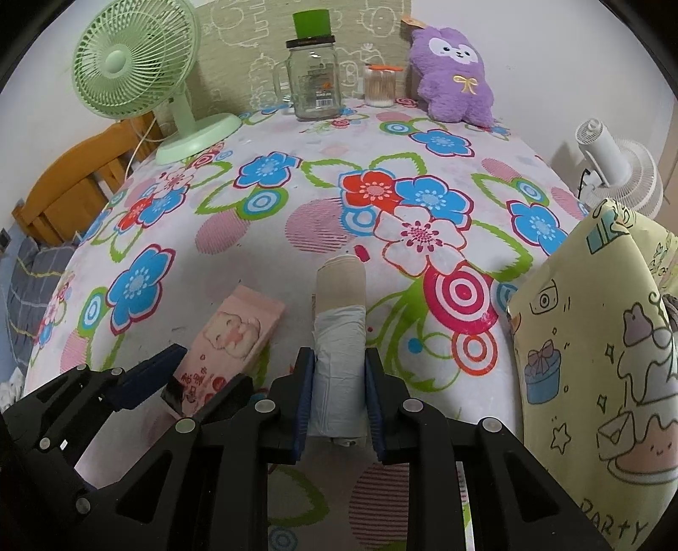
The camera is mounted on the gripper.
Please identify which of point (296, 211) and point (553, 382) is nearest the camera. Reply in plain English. It looks like point (553, 382) is nearer.
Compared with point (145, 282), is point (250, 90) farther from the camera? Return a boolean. true
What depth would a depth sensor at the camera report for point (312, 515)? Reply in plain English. Approximately 3.5 inches.
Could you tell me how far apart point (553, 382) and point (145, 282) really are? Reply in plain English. Roughly 11.1 inches in a straight line.
